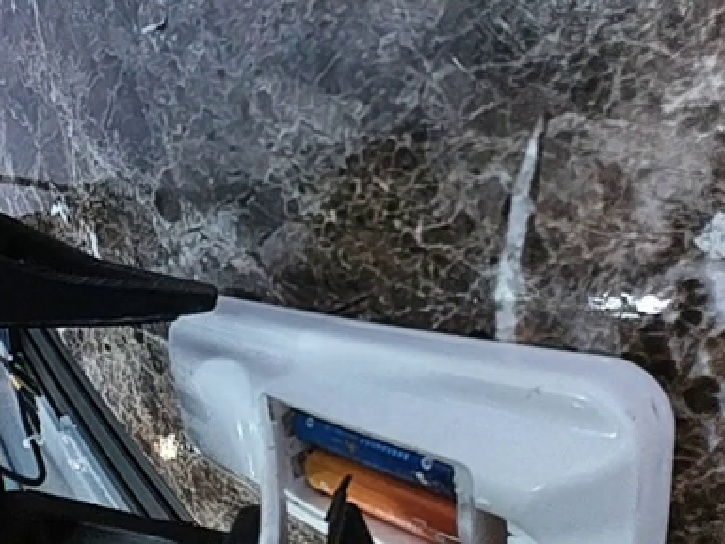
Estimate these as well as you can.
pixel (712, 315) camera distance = 0.079 metres
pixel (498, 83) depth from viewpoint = 0.095 metres
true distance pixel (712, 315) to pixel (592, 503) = 0.030 metres
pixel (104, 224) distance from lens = 0.232 metres
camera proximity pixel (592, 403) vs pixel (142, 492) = pixel (592, 403)
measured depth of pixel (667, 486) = 0.085 metres
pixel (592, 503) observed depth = 0.080 metres
